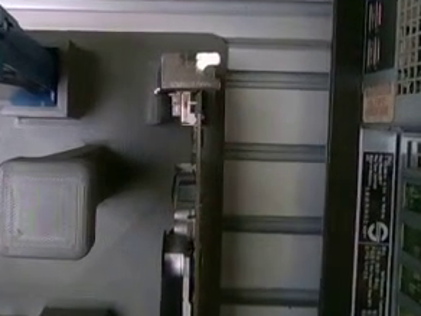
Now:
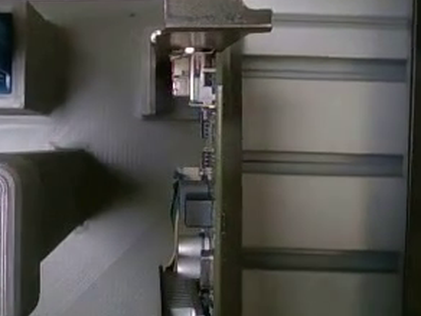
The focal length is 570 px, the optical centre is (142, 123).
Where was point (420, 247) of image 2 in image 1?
[338, 213]
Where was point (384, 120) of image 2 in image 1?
[316, 119]
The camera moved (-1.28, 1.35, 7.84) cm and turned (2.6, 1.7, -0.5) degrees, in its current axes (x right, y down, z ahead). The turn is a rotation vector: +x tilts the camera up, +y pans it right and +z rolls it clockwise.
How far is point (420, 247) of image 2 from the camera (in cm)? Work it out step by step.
Match in image 1: (338, 213)
Lens distortion: small
Without the rotation = (338, 213) rotated by (-2.6, -1.7, 0.5) degrees = (320, 240)
Shift in x = 320 - 420 = -100 px
Pixels from centre = 320 - 142 = 178 px
Depth = (focal length * move right - pixels from centre * move ahead) / shift = (570 * (-1.28) - 178 * 7.84) / (-100) = (-729.6 - 1395.52) / (-100) = -2125.12 / (-100) = 21.3 cm
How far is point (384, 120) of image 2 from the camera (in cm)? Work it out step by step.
Match in image 1: (316, 119)
Lens distortion: small
Without the rotation = (316, 119) rotated by (-2.6, -1.7, 0.5) degrees = (298, 146)
Shift in x = 298 - 384 = -86 px
Pixels from centre = 298 - 142 = 156 px
Depth = (focal length * move right - pixels from centre * move ahead) / shift = (570 * (-1.28) - 156 * 7.84) / (-86) = (-729.6 - 1223.04) / (-86) = -1952.64 / (-86) = 22.7 cm
